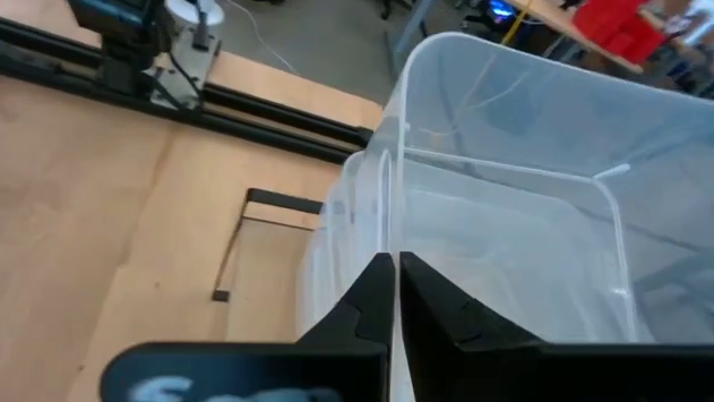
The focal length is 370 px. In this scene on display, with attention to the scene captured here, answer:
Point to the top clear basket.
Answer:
[525, 225]

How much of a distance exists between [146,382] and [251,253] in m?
0.222

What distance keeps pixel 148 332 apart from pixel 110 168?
0.625 ft

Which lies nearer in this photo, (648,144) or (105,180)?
(648,144)

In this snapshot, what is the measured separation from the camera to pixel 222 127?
484 mm

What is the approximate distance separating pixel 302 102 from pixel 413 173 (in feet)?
1.324

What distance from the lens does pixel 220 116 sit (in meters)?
0.486

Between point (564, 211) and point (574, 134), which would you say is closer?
point (574, 134)

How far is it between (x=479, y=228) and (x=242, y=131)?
1.196 ft

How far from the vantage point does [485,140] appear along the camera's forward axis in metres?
0.218

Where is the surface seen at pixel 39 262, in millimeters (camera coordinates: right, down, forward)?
(-282, 54, 320)

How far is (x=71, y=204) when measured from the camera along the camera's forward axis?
360mm

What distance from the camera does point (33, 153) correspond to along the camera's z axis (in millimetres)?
373

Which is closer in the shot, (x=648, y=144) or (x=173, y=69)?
(x=648, y=144)

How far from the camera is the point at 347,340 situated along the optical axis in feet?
0.188

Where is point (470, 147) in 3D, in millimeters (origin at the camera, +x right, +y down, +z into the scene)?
(69, -32, 223)

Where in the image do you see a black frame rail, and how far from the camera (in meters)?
[229, 99], 0.507 meters

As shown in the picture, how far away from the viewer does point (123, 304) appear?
1.079 ft

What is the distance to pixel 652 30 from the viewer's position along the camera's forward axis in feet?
7.143
